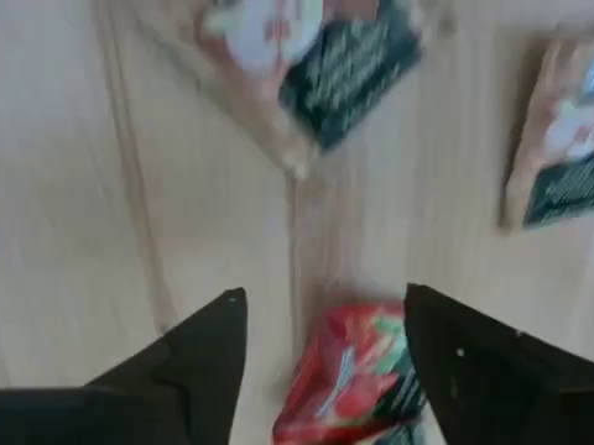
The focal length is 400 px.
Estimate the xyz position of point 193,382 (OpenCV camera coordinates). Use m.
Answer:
(-0.016, 0.025, 0.063)

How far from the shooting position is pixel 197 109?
4.34 inches

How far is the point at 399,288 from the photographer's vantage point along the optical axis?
0.16 metres

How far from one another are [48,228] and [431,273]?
0.443 feet

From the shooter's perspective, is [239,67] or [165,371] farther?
[239,67]

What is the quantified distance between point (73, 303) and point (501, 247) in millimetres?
162

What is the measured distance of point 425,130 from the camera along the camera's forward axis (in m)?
0.14

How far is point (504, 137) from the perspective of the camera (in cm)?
14.7

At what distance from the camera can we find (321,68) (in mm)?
116

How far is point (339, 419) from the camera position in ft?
0.57

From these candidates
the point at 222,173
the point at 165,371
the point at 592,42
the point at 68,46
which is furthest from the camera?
the point at 592,42

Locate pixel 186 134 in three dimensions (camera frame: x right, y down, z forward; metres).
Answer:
(-0.031, -0.025, 0.112)

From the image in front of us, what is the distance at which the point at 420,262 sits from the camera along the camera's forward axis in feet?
0.52

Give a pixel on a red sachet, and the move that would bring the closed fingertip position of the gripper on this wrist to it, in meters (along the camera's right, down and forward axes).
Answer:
[350,378], offset (0.015, 0.045, 0.058)

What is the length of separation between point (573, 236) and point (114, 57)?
193 mm

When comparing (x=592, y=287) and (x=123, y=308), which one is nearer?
(x=123, y=308)

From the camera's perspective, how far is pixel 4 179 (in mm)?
101

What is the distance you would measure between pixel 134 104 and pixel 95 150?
0.02 metres
